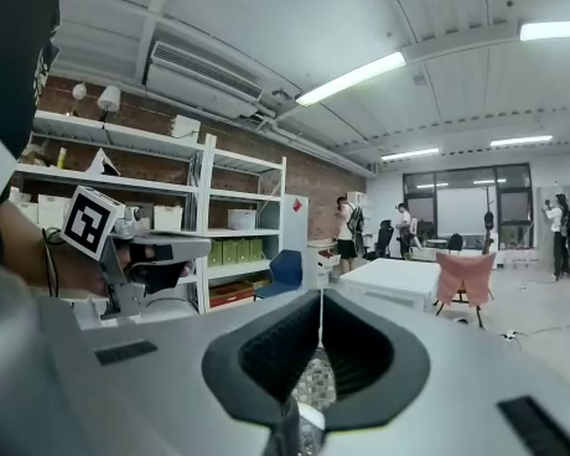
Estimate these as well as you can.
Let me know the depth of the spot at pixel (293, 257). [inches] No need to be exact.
About 85in
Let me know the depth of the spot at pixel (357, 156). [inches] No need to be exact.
About 176in
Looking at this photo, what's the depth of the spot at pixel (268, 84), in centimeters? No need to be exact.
About 200cm
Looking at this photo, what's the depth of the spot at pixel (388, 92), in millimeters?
About 1794mm
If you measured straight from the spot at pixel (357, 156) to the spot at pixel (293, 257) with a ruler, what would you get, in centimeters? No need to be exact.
About 368cm
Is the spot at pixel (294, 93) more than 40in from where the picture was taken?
Yes
